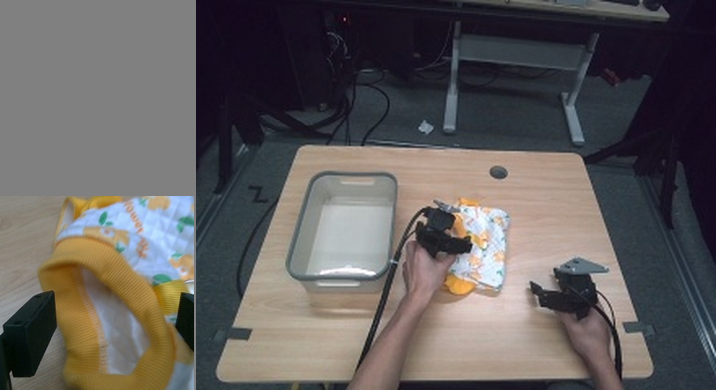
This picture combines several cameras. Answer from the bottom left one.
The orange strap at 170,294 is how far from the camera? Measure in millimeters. 94 millimeters.
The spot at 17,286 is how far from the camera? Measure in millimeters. 142 millimeters.
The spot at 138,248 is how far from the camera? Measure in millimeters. 115 millimeters.
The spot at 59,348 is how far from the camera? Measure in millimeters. 125 millimeters.
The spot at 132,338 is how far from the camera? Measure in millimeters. 105 millimeters.
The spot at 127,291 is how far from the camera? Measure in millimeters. 104 millimeters.
